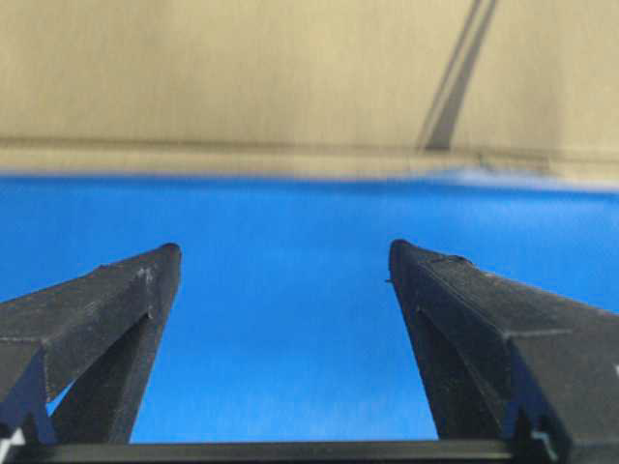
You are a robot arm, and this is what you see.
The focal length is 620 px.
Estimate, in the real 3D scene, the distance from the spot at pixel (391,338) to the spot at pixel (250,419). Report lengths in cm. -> 5.1 cm
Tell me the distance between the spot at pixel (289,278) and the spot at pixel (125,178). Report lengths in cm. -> 5.8 cm
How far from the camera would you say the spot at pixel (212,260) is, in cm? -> 19.0 cm
